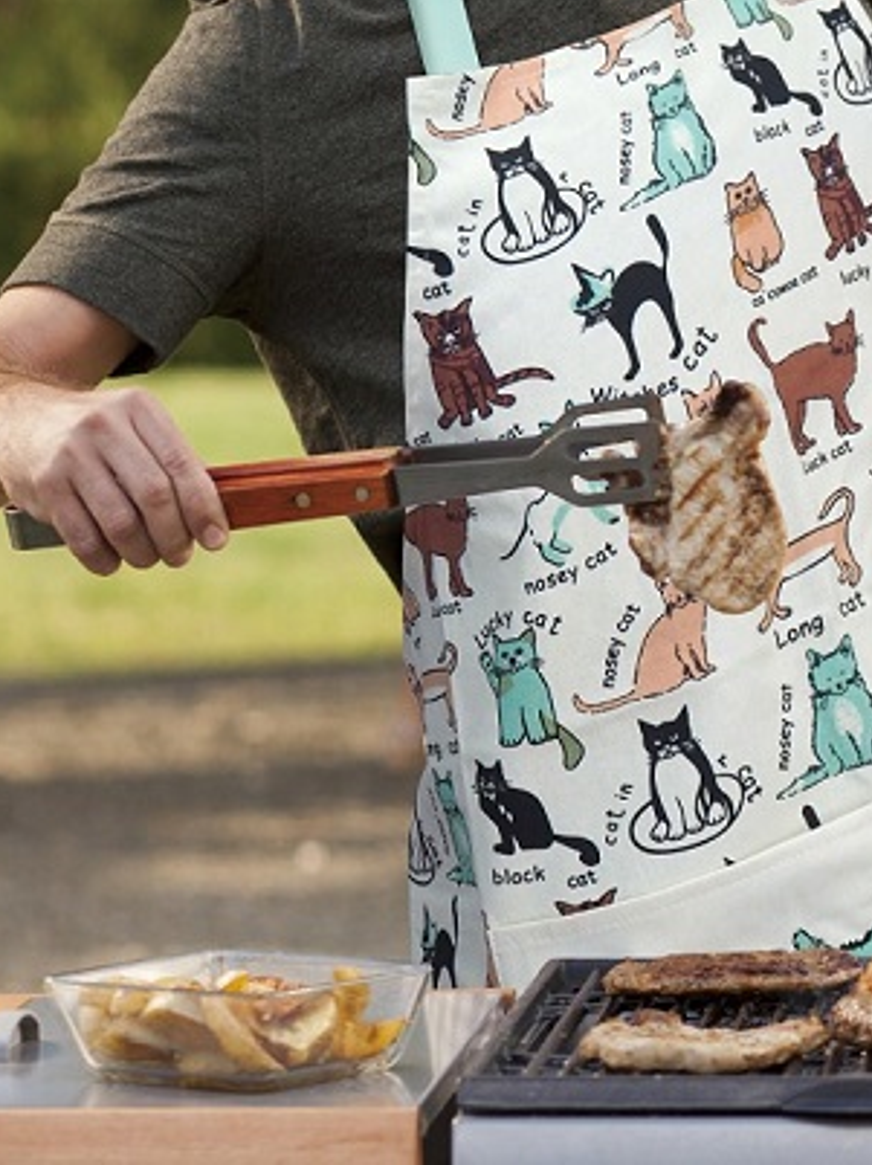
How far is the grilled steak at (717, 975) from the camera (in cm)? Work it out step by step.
Opposite edges: (602, 978), (863, 969)
Actual size ≈ 17.2 cm
Apparent size = √((863 − 602)² + (978 − 969)²) = 261 px
Focal length ≈ 3420 px
Distance from the camera = focal length × actual size ÷ apparent size = 3420 × 17.2 ÷ 261 = 225.4 cm
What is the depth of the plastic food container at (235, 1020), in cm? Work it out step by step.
Opposite edges: (45, 987), (425, 987)
Actual size ≈ 23.4 cm
Apparent size = 425 − 45 = 380 px
Distance from the camera = focal length × actual size ÷ apparent size = 3420 × 23.4 ÷ 380 = 210.6 cm
